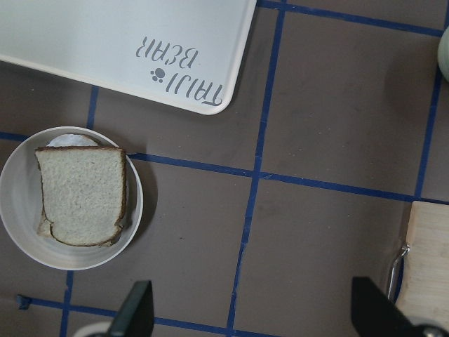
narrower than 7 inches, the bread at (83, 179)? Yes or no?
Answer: yes
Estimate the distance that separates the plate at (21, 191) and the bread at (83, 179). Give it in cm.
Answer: approximately 11.3 centimetres
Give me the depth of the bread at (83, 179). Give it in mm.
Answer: approximately 431 millimetres
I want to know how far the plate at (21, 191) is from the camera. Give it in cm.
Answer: approximately 46.7 centimetres
